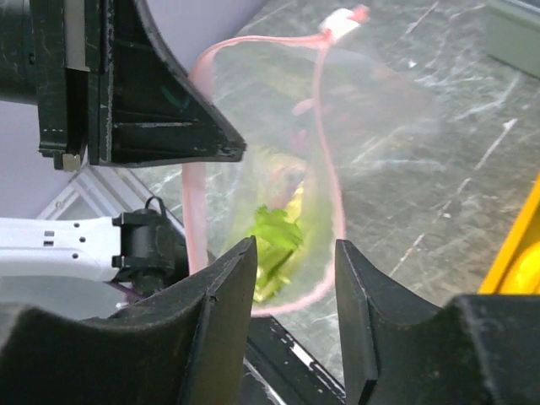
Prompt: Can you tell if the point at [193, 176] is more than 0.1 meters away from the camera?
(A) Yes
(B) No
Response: A

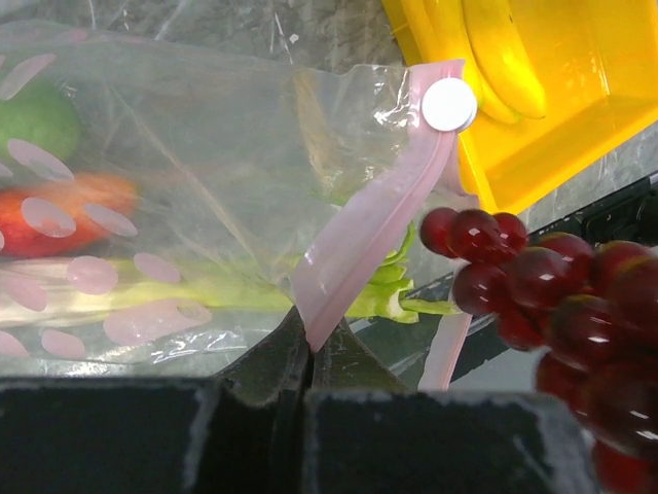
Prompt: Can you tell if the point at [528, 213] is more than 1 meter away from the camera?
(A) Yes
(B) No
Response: B

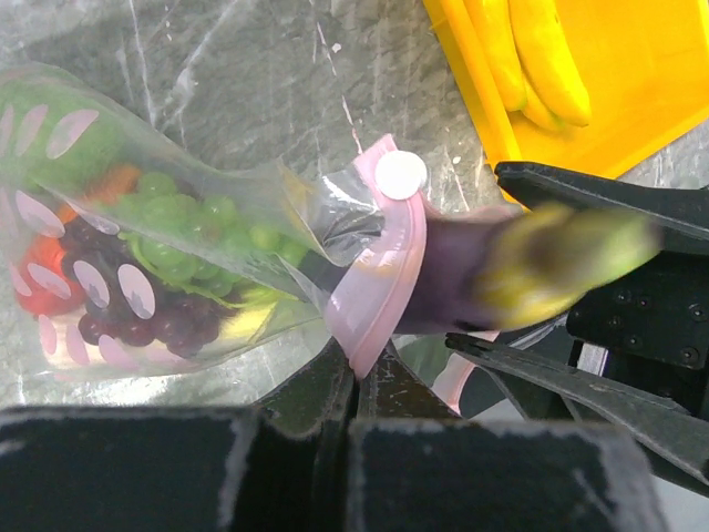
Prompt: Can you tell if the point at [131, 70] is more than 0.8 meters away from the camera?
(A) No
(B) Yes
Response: A

